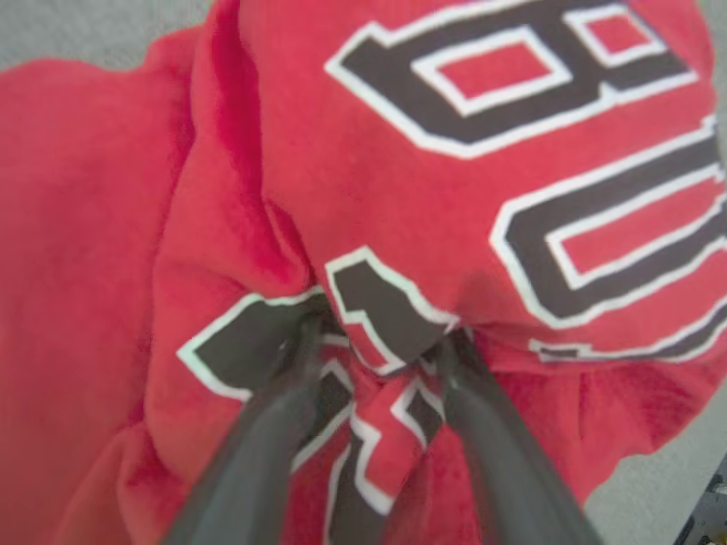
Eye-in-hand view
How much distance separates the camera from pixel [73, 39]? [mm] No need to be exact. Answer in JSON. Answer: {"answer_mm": 120}
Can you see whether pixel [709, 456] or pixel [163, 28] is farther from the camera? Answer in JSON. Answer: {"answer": "pixel [709, 456]"}
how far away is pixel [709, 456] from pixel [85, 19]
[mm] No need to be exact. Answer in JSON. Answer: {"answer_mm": 323}
